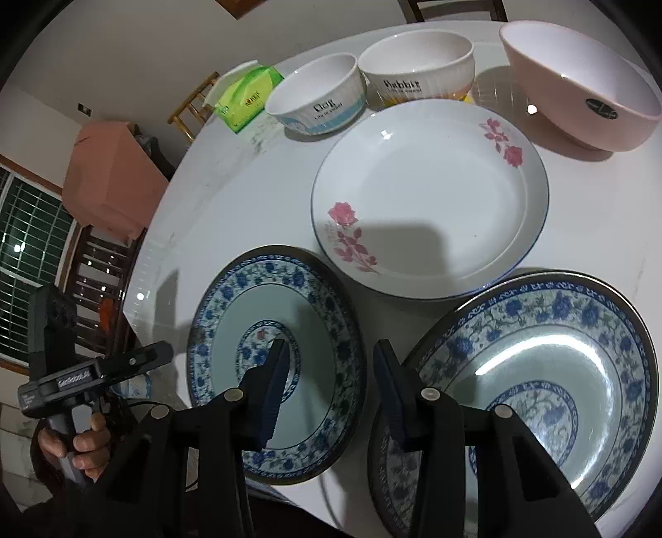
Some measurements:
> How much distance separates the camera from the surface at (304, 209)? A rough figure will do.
Approx. 9 inches
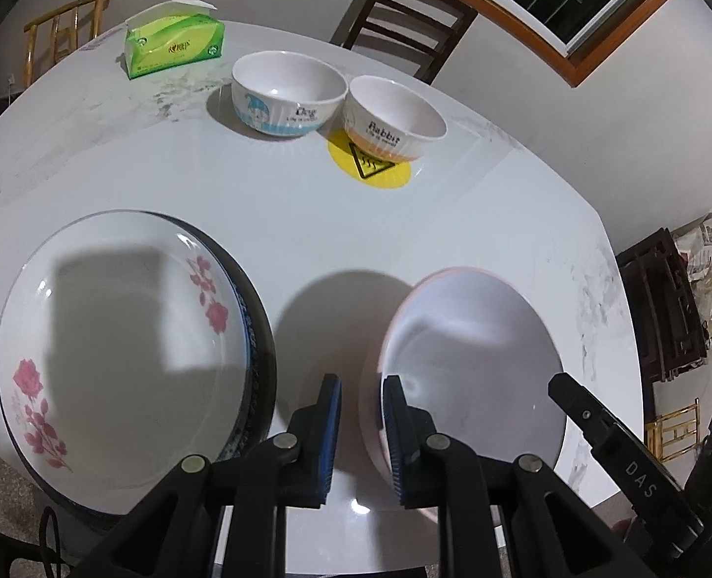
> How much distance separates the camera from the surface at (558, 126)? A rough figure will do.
Approx. 38 inches
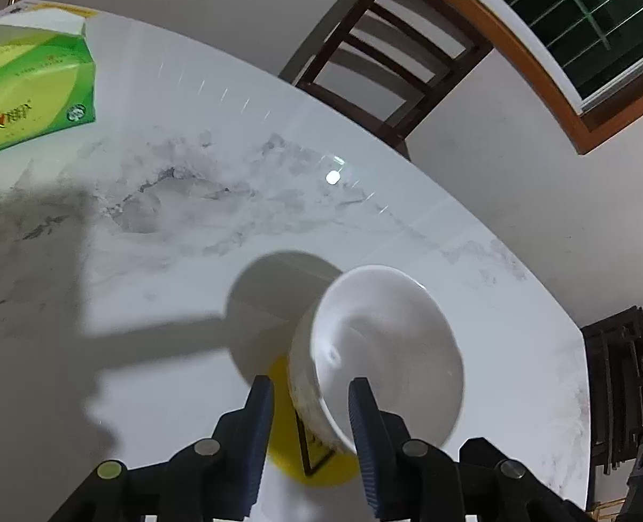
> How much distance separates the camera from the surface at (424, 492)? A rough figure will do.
Approx. 2 inches
